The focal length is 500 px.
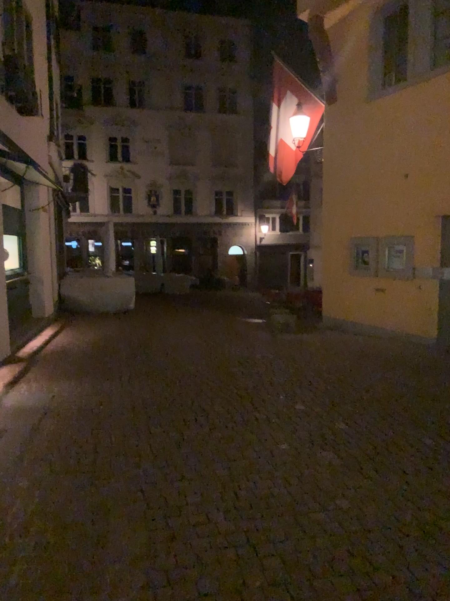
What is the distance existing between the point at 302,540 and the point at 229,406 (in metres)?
2.20

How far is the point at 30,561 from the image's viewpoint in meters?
2.37

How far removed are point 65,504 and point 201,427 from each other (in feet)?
4.90

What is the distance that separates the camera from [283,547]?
8.23 ft

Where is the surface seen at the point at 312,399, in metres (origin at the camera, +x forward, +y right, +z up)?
(4.96, 0.87, -1.04)

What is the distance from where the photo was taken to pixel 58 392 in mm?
4992

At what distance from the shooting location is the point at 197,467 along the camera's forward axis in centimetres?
341

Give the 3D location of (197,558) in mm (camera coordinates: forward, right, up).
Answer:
(2416, -132, -1281)

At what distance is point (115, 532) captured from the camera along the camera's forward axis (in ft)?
8.60

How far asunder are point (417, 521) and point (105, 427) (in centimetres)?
247

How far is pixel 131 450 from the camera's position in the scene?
3.67 meters

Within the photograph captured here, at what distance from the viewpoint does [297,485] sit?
3.16 m

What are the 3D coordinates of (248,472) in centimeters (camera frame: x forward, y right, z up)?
(335, 16, -119)

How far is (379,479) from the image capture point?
3.25 m

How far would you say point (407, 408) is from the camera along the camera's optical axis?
4.70 m
